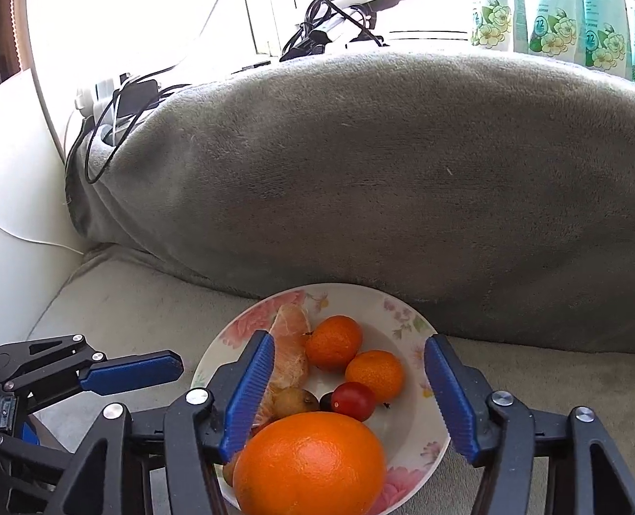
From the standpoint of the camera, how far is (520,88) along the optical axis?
0.090 m

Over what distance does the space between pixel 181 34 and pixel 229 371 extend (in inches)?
32.74

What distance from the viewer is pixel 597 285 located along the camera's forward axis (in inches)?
4.75

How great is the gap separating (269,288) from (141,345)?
15.8cm

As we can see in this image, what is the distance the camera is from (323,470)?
9.6 centimetres

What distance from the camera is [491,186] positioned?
0.406 ft

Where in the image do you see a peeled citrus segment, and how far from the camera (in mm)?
[289, 354], 200 mm

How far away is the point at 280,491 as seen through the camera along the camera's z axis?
90mm

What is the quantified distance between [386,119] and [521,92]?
0.064m

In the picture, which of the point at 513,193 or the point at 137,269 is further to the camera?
the point at 137,269

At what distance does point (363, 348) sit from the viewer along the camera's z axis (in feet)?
0.695

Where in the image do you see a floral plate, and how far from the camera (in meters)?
(409,324), 0.198 meters

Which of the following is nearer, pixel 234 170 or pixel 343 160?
pixel 343 160

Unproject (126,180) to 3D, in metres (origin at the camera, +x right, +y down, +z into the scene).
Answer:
(-0.171, -0.068, 0.224)

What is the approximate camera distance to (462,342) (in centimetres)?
20.5

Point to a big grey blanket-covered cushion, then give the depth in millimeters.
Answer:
(419, 187), 144 millimeters

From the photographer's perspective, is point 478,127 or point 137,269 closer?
point 478,127

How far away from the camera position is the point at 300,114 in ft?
0.466

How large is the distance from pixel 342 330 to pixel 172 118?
0.185 m

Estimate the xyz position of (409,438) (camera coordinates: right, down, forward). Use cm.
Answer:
(5.1, 10.6, 14.7)
